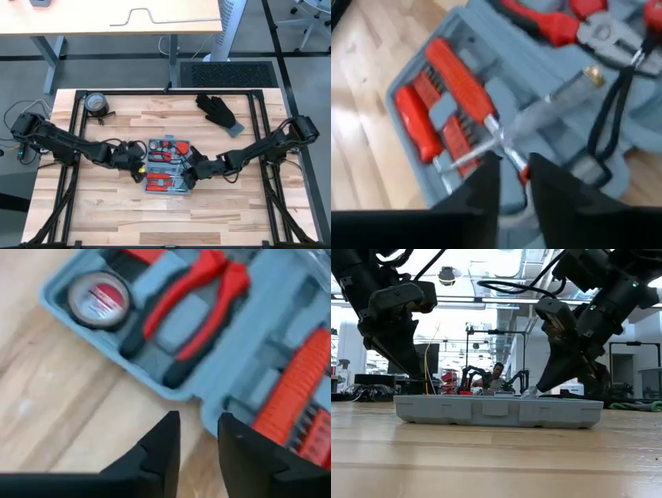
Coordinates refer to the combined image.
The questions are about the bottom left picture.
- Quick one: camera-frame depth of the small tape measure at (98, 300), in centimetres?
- Approx. 18.1 cm
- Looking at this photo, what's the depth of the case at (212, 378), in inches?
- Approx. 6.5 in
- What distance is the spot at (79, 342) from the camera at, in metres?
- Approx. 0.191 m
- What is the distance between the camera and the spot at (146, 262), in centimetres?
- Approx. 19.6 cm
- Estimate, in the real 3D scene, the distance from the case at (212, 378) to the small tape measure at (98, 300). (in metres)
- Approx. 0.096 m
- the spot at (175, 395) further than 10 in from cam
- No
